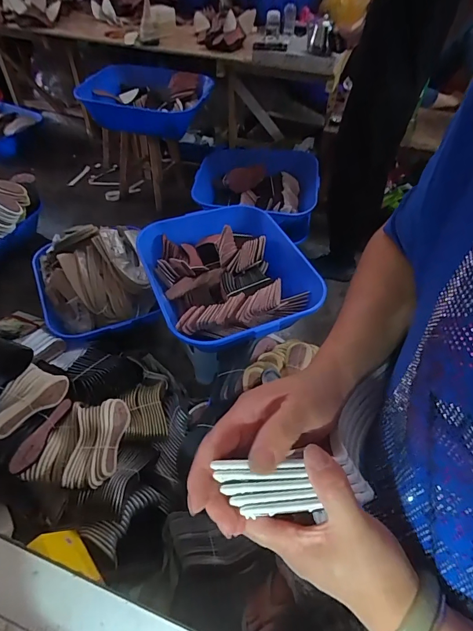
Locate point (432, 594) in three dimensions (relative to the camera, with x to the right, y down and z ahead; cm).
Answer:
(12.5, 17.8, 24.8)

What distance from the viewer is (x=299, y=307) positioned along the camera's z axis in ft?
4.21

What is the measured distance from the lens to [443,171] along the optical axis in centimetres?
26.4

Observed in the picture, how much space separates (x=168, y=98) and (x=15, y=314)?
4.750 ft

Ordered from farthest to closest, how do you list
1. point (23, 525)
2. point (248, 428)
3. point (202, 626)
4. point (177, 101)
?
point (177, 101), point (23, 525), point (202, 626), point (248, 428)

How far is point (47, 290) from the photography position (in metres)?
1.64

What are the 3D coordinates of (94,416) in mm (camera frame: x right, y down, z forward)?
(-429, 304, 1179)

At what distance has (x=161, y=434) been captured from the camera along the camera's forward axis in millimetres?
1241

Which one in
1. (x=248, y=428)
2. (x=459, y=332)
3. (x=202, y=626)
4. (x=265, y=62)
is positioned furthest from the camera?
(x=265, y=62)

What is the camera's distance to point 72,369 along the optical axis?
1.31 metres

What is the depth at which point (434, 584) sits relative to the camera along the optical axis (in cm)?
25.4

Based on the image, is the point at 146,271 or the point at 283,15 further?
the point at 283,15

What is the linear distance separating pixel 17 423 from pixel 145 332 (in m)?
0.68

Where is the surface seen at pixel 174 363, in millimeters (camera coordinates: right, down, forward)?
(-263, 202, 1644)

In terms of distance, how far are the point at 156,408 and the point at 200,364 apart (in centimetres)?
30.5

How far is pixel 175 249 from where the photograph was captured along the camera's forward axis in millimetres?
1537

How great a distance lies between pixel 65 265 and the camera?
1639 millimetres

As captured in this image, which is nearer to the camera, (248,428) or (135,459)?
(248,428)

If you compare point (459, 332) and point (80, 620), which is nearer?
point (459, 332)

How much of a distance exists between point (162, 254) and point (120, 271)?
194mm

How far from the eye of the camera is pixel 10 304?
196.4cm

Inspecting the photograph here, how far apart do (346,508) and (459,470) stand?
0.236 feet

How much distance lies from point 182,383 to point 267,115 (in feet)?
6.03
